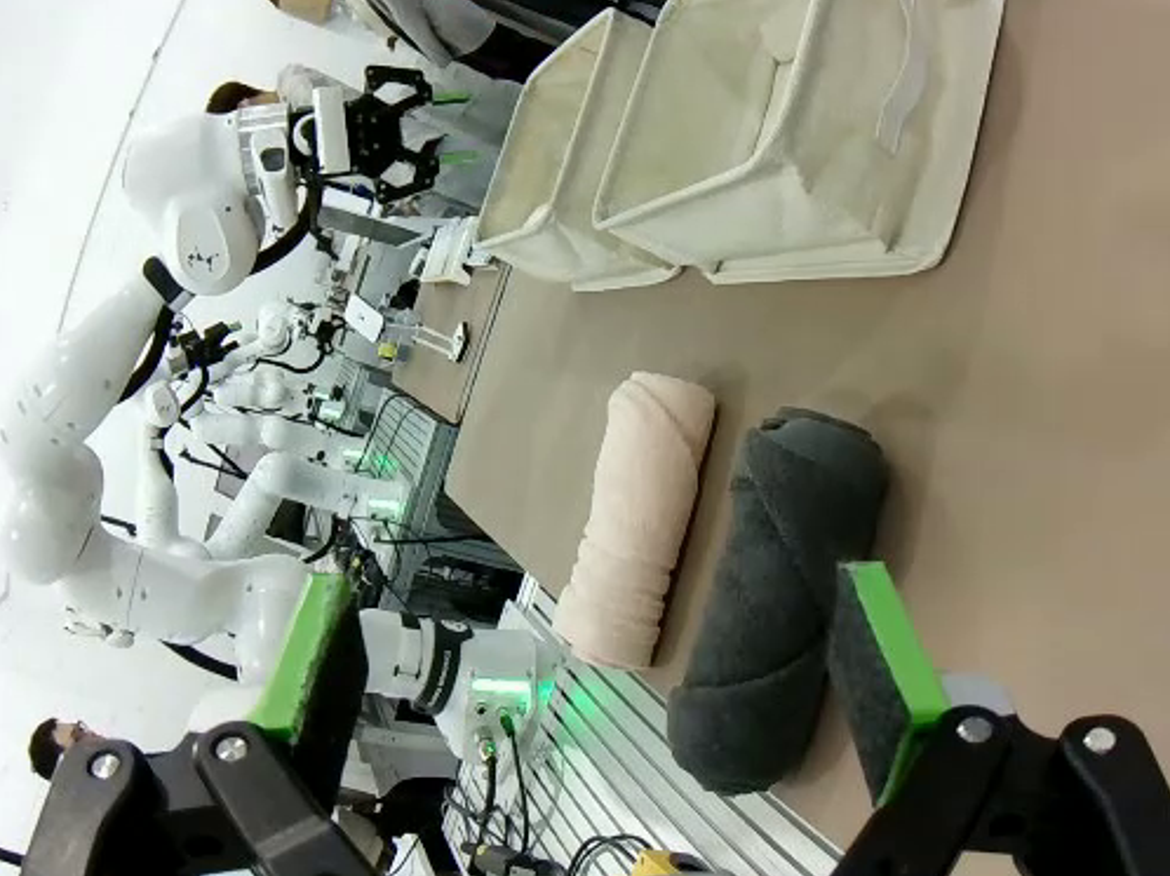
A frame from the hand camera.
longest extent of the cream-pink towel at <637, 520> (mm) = 212
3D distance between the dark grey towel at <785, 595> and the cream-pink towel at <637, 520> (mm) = 191
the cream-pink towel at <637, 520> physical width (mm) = 73
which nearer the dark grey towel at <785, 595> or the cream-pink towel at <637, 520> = dark grey towel
